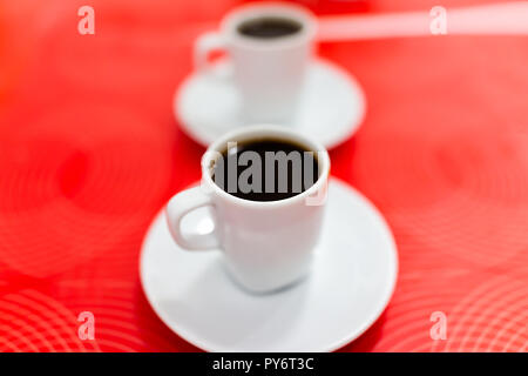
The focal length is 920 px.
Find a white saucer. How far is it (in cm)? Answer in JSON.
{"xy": [288, 310], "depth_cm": 44.0}
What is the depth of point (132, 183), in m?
0.521
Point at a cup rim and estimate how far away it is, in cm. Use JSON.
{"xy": [272, 133], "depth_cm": 45.7}
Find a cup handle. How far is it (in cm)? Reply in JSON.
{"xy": [181, 212], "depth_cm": 42.4}
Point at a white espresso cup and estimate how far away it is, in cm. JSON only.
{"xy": [255, 223], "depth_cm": 42.1}
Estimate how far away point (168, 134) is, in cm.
56.0
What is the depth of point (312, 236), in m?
0.442
